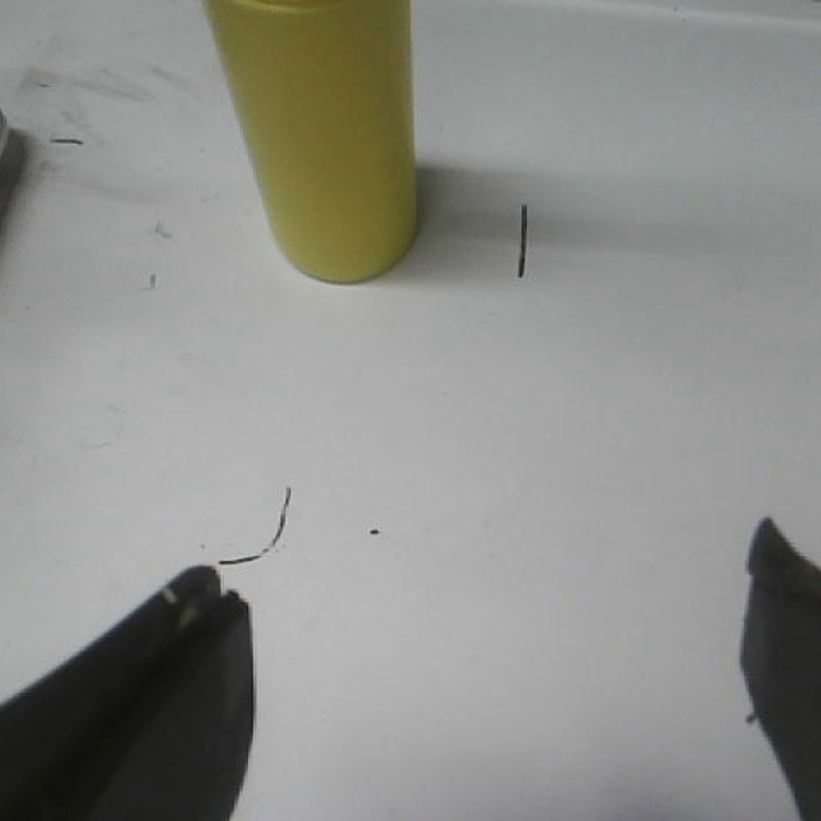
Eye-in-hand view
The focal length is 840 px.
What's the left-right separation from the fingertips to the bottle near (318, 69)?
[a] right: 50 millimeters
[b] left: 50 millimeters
[b] left: 50 millimeters
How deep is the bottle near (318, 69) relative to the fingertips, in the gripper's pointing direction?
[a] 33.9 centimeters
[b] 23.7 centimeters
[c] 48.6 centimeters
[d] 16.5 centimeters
[d] 16.5 centimeters
